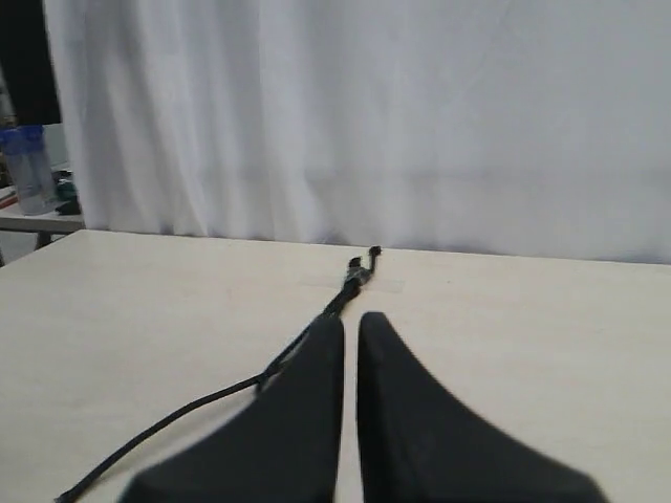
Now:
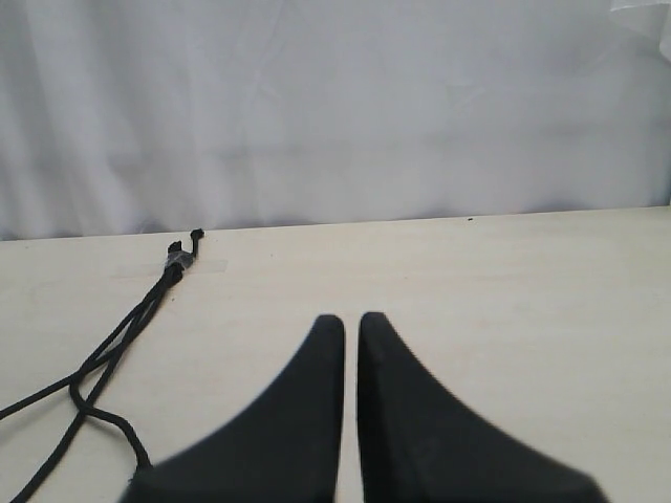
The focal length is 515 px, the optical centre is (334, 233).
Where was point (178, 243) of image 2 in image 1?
[358, 259]
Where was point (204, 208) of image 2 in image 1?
[387, 226]
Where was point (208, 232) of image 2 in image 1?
[386, 250]
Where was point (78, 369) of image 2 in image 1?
[263, 371]
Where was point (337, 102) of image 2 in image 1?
[540, 128]
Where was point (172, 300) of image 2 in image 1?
[350, 315]
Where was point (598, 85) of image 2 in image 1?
out of view
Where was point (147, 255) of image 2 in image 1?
[329, 266]
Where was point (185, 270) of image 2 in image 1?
[362, 286]
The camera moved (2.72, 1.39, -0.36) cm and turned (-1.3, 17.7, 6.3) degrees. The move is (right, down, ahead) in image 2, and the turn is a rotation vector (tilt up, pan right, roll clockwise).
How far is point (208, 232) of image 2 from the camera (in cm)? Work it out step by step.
Match in image 1: (386, 250)
Lens distortion: small
Without the rotation = (386, 250) rotated by (1.3, -17.7, -6.3) degrees = (226, 241)
Disparity in x = 226 − 208 = 18 px
Pixels from centre = 226 − 334 = -108 px
Depth = (focal length × move right − pixels from centre × move ahead) / disparity = (515 × 2.72 − (-108) × (-0.36)) / 18 = (1400.8 − 38.88) / 18 = 1361.92 / 18 = 75.7 cm
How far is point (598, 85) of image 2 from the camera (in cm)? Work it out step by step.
Match in image 1: out of view, so can't triangulate
Depth by eye ≈ 66.4 cm
